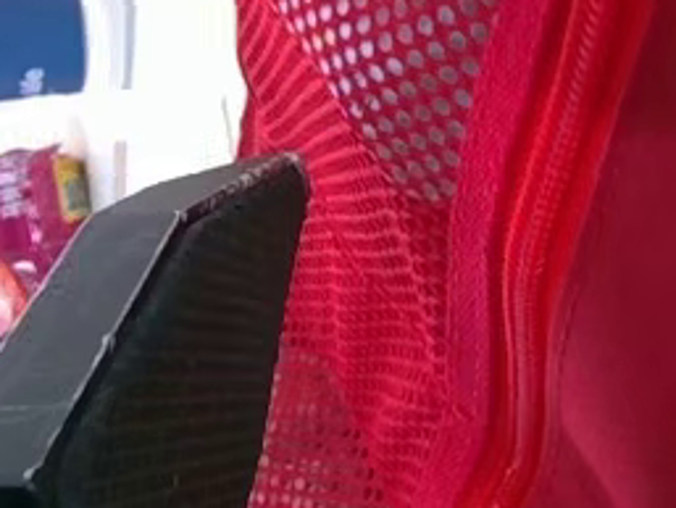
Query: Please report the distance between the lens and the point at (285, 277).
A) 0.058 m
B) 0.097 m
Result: B
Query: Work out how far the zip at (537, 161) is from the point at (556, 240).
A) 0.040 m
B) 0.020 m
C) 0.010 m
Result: C
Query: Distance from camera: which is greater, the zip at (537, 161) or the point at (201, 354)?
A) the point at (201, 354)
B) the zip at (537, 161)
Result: B
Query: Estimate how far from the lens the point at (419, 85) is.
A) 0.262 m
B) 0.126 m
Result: B
